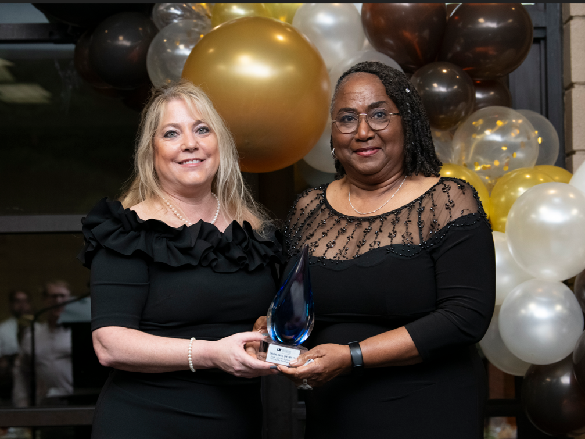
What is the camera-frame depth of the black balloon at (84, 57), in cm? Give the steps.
Edge pixels: (85, 32), (105, 89)
Actual size across the view: about 28.2 cm
Apparent size = sqrt((105 - 85)^2 + (89 - 32)^2) = 60 px
Focal length: about 590 px
Depth = focal length * actual size / apparent size = 590 * 28.2 / 60 = 277.3 cm
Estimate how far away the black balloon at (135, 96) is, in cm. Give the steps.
Edge pixels: (148, 81), (132, 109)
Actual size across the view: about 15.6 cm
Apparent size = sqrt((148 - 132)^2 + (109 - 81)^2) = 32 px
Depth = focal length * actual size / apparent size = 590 * 15.6 / 32 = 287.6 cm
